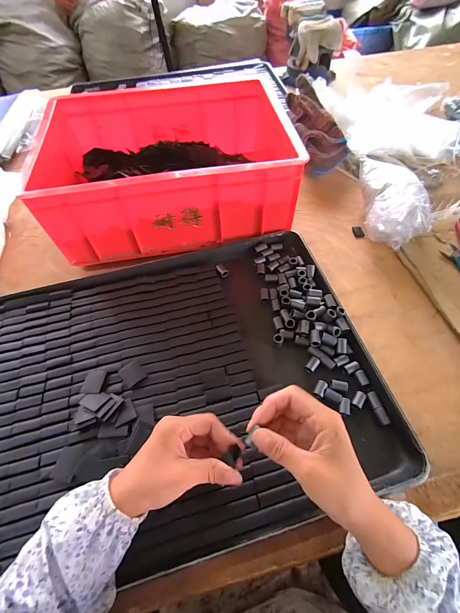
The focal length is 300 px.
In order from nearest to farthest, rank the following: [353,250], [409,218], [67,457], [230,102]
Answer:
[67,457], [409,218], [353,250], [230,102]

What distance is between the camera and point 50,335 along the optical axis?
436mm

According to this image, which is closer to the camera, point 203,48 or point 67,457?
point 67,457

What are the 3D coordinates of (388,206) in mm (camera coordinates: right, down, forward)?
(256, -161, 482)

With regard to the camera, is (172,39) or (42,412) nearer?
(42,412)

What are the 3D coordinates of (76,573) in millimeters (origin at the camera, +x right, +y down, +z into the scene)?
(-123, 214, 239)

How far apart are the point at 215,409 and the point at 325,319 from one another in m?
0.19

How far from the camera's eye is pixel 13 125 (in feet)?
2.55

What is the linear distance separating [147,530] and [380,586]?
21.7cm

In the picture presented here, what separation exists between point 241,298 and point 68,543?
13.19 inches

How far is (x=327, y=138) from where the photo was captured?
1.978 feet

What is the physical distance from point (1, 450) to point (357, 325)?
0.49 m

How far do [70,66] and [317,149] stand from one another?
2076 mm

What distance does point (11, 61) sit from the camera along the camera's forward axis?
1.77 meters

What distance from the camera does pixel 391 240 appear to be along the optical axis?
51.5cm

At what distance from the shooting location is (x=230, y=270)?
49.6 centimetres

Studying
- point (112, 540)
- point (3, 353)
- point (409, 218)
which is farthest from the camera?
point (409, 218)

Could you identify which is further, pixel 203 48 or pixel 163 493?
pixel 203 48

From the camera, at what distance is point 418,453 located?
32.7cm

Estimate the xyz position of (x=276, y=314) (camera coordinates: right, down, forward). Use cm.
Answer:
(7.0, 1.3, 44.7)

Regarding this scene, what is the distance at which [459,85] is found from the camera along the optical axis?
965mm

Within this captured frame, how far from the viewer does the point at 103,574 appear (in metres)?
0.26

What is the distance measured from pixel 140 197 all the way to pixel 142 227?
5.5 cm
